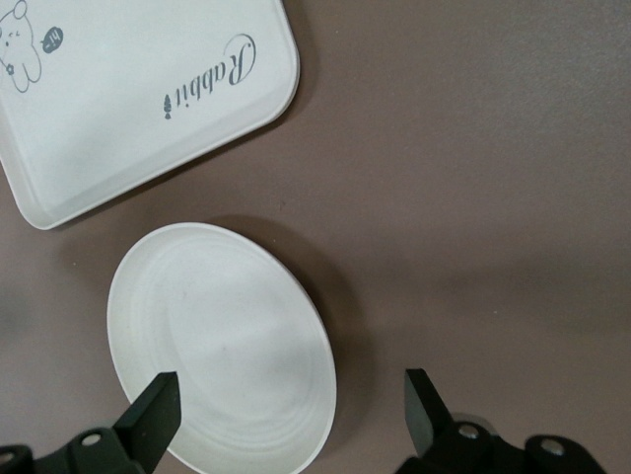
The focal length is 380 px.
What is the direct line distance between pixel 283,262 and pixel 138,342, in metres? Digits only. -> 0.153
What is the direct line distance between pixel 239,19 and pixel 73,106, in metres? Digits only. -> 0.170
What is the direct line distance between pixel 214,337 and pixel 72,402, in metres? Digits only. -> 0.220
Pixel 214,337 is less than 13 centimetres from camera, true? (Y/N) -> N
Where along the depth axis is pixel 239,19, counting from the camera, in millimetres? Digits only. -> 241
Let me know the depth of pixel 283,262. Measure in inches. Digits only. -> 10.3
